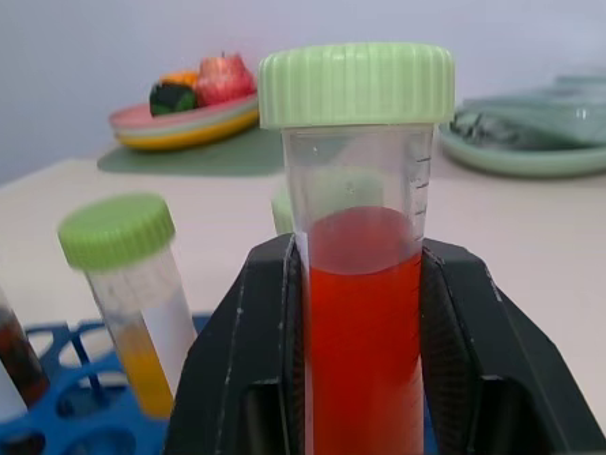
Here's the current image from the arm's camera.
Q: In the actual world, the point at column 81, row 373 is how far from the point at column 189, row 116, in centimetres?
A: 45.4 centimeters
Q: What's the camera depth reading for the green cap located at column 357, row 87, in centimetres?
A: 7.7 centimeters
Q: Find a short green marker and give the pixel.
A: I don't see any short green marker in this image.
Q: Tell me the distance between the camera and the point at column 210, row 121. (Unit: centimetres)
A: 62.4 centimeters
